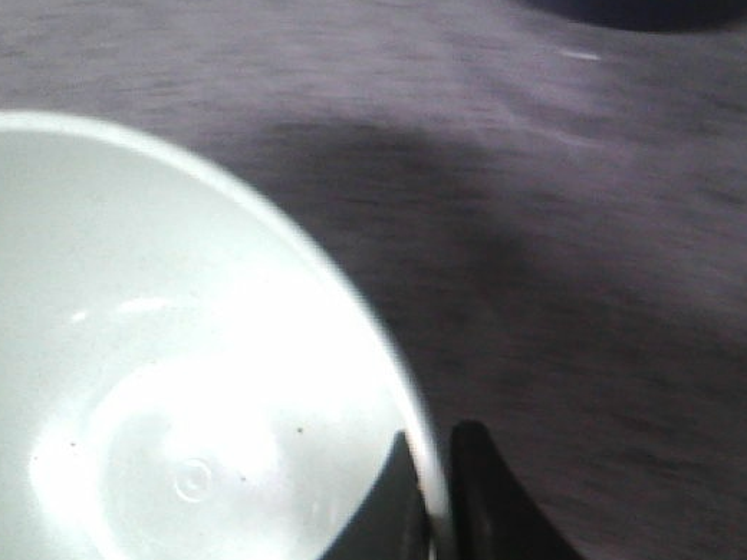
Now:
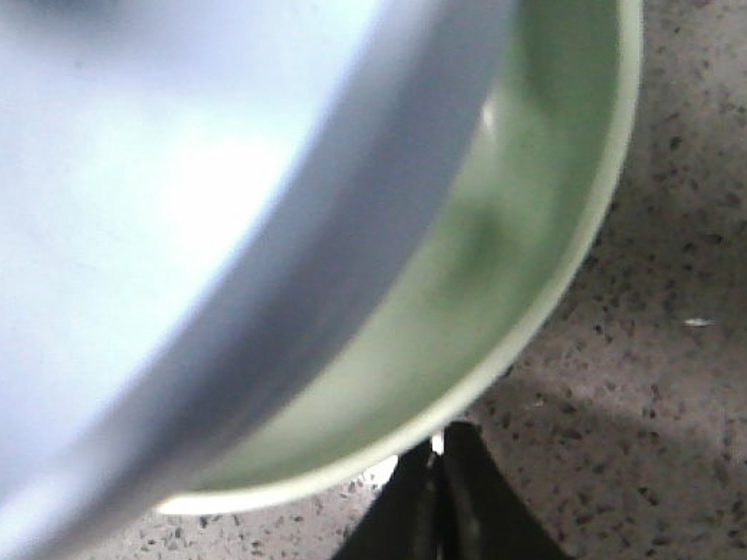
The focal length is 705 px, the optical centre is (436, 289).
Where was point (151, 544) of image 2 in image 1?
out of view
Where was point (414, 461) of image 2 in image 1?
on the gripper
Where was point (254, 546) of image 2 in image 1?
out of view
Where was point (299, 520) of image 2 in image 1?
out of view
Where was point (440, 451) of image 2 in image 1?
on the gripper
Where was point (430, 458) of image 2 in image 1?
on the gripper
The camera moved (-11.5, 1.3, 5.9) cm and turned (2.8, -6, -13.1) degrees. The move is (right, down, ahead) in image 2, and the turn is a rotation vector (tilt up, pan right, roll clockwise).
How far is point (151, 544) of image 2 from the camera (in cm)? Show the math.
Same point in image 1: out of view, so can't triangulate
Depth ~ 16.3 cm
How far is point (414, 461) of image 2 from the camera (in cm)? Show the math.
Same point in image 1: it moves with the camera, so can't triangulate
Depth ~ 9.9 cm
